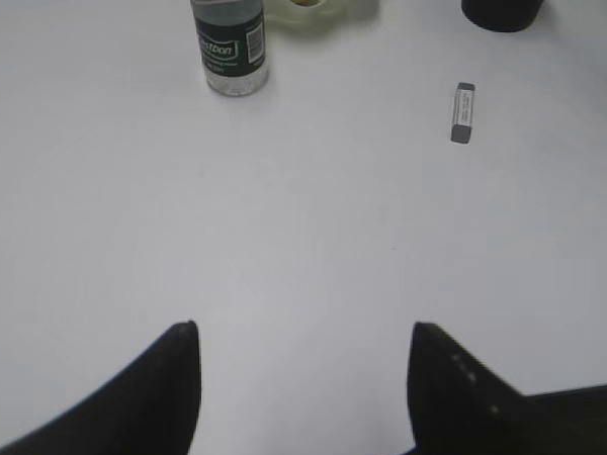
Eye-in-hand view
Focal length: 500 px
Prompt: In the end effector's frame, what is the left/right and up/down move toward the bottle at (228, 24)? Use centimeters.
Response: left: 5.6, then up: 8.2

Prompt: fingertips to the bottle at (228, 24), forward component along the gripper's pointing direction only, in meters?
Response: 0.329

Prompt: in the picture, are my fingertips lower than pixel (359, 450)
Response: no

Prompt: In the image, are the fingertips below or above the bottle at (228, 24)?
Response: below

